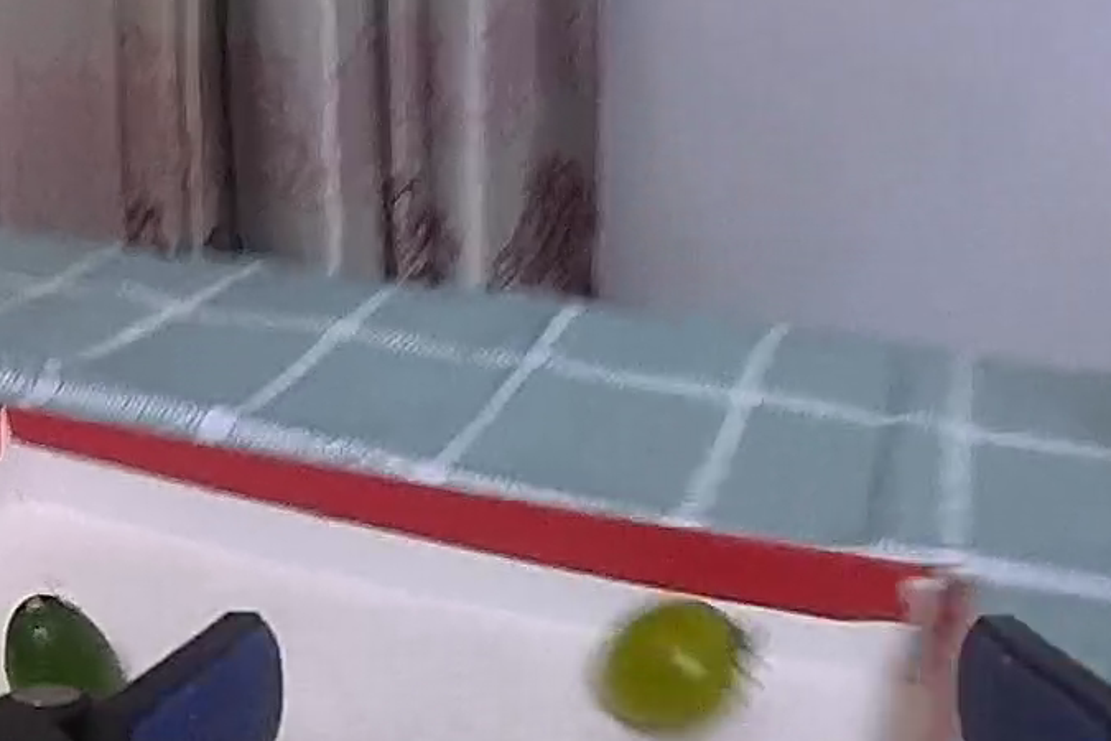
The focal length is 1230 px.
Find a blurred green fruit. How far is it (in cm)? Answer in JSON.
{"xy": [675, 666], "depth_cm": 29.5}
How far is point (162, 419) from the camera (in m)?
0.455
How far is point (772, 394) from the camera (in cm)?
49.9
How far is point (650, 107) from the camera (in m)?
1.294
